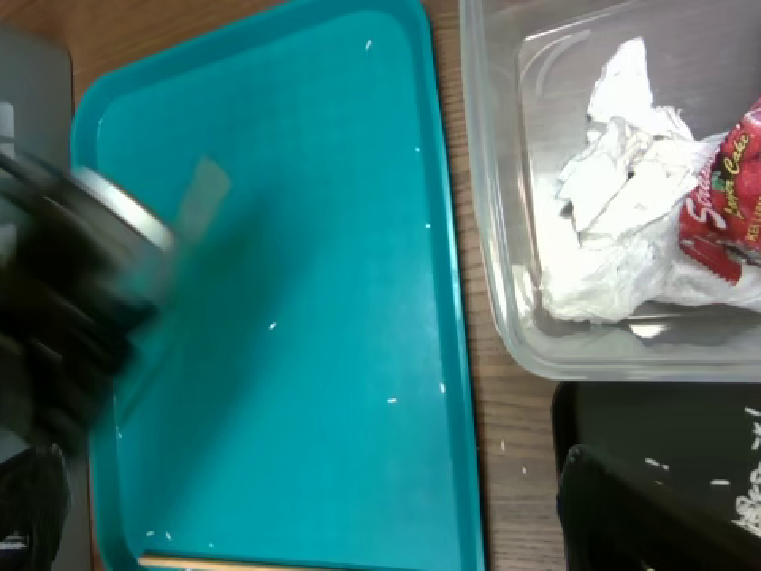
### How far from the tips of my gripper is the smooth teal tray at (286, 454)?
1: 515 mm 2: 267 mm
2

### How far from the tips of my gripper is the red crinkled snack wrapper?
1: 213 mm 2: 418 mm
1

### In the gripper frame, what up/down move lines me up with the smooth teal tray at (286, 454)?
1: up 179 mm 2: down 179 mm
2

